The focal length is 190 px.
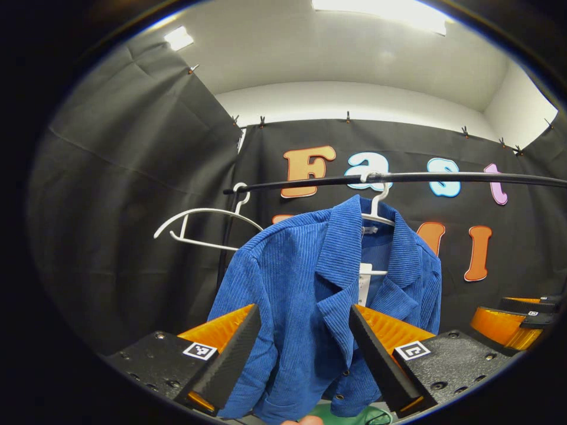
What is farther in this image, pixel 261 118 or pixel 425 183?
pixel 261 118

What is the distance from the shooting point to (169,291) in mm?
548

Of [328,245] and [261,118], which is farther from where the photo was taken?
[261,118]

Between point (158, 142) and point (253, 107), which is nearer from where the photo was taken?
point (158, 142)

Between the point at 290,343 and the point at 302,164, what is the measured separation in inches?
33.11

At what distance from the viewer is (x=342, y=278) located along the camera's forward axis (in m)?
0.203

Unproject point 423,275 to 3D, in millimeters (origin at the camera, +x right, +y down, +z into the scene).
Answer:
(233, 123, 237)

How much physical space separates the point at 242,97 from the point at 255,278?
7.057ft

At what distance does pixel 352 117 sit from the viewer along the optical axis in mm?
906

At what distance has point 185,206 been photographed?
687 millimetres

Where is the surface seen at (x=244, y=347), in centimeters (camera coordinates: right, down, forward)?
(-3.0, 10.1, 9.2)

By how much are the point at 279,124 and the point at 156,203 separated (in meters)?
0.850

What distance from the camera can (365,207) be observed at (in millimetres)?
275

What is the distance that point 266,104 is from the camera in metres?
1.560

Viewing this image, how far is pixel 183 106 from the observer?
0.587 m

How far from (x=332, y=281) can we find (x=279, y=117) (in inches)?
46.20

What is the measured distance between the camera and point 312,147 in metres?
0.904

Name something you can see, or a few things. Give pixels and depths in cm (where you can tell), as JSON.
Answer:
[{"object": "green laundry hamper", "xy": [365, 419]}, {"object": "blue corduroy jacket", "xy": [309, 296], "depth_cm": 20.0}, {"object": "black rail", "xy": [432, 177], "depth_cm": 22.1}, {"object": "empty white hanger", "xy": [202, 226]}]
